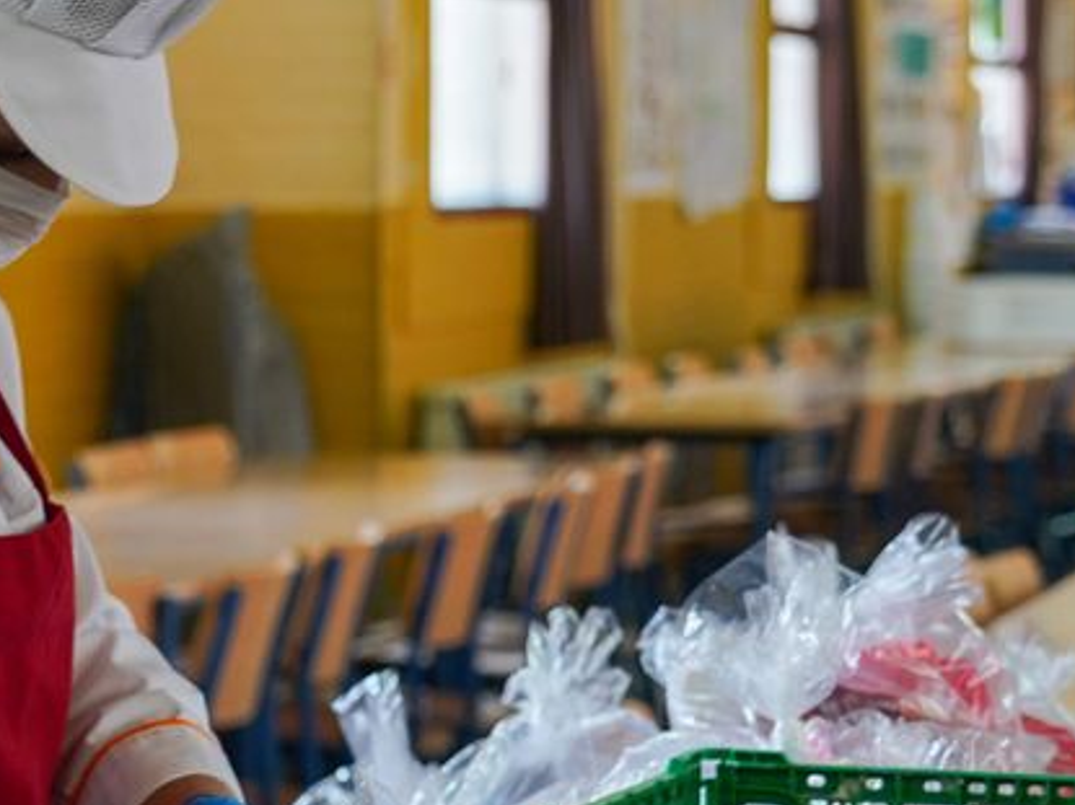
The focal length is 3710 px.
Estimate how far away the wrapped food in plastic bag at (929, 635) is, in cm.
251.8
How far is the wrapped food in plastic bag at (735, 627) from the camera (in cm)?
245.5
